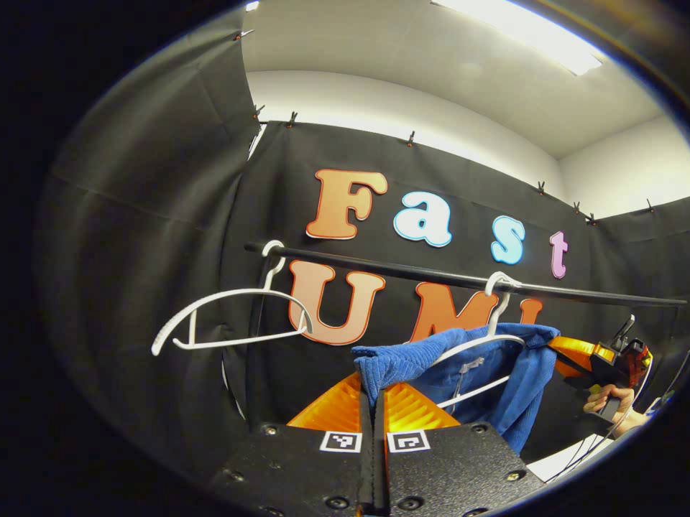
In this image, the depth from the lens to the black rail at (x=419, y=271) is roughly 27 centimeters.
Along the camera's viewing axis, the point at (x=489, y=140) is 95 centimeters out.
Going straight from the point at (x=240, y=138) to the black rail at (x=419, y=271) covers 90 centimeters.
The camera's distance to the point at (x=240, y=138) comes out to 74 centimeters.
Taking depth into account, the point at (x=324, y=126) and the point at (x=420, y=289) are 88 centimeters apart.
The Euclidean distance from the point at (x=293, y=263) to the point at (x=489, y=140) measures 126 centimeters.
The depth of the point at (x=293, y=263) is 74 centimeters.
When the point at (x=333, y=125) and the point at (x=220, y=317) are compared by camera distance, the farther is the point at (x=333, y=125).
